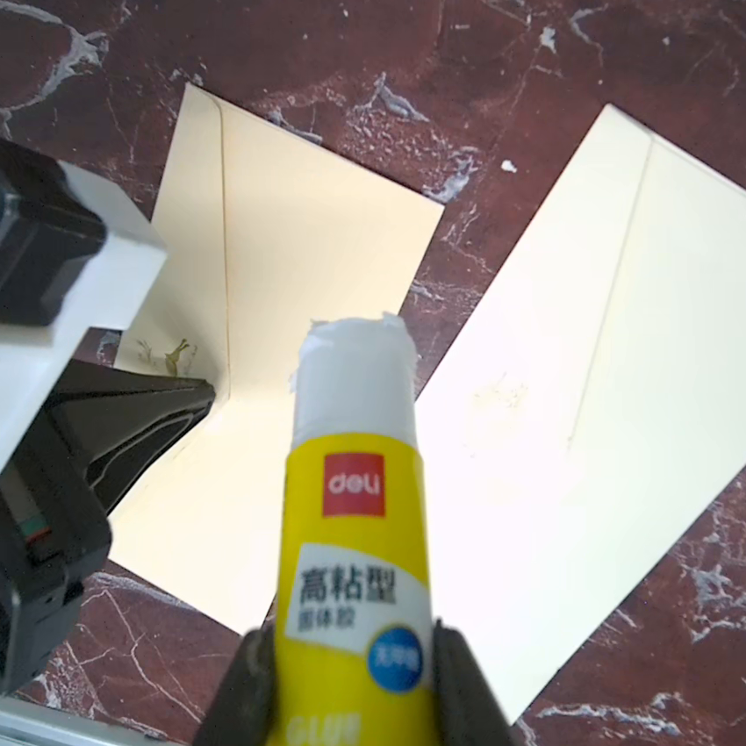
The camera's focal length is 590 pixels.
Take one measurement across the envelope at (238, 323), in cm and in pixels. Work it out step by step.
True size ≈ 21.9 cm
Endpoints: (130, 569), (316, 146)
Size in the image = √((316 - 130)² + (569 - 146)²) = 462 px
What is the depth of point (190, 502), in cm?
28.5
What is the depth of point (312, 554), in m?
0.089
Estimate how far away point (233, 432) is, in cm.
26.8
